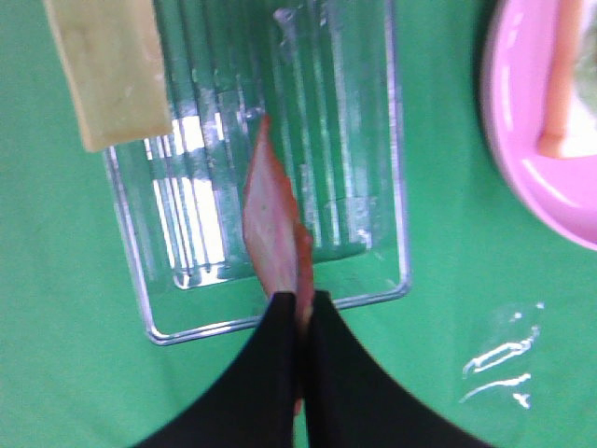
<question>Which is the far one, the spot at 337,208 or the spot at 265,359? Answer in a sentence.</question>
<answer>Of the spot at 337,208 and the spot at 265,359, the more distant from the viewpoint is the spot at 337,208.</answer>
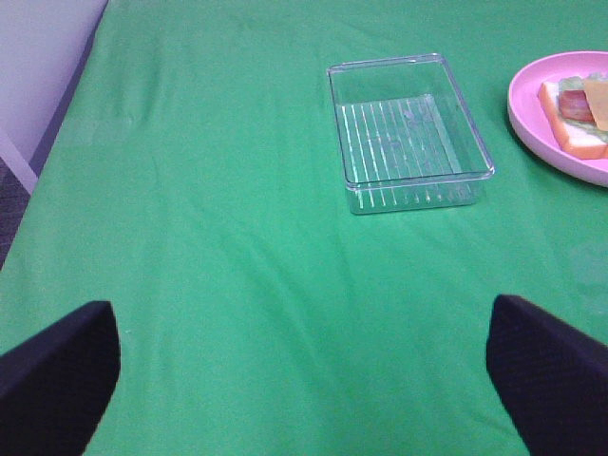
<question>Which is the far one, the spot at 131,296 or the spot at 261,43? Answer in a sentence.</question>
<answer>Of the spot at 131,296 and the spot at 261,43, the more distant from the viewpoint is the spot at 261,43.</answer>
